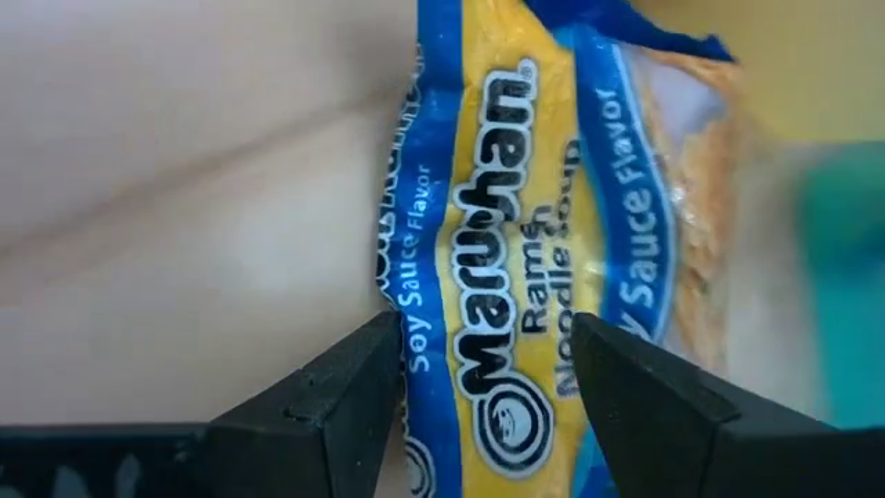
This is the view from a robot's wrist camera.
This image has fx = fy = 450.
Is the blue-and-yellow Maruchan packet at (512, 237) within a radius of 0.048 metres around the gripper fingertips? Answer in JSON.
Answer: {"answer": true}
